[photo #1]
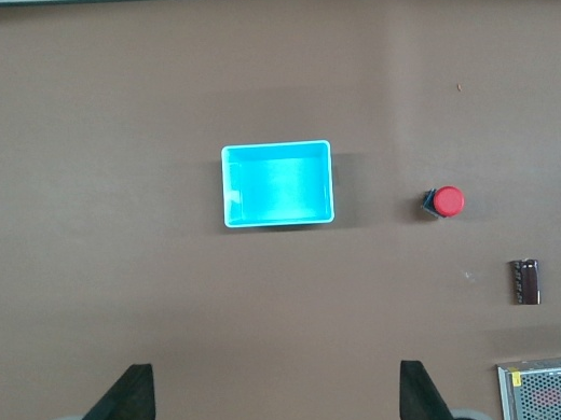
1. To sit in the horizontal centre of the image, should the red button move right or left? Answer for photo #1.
Left.
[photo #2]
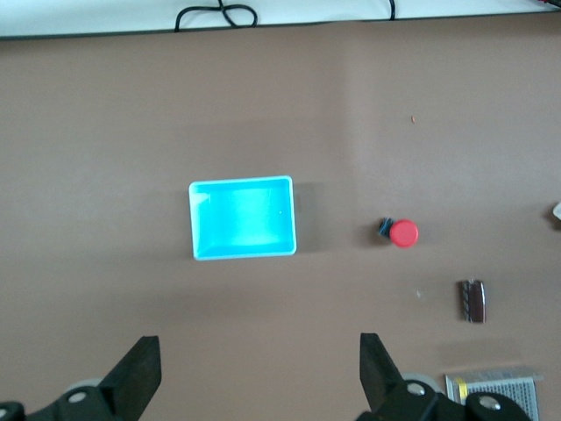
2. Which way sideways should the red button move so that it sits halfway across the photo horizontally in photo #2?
Left.
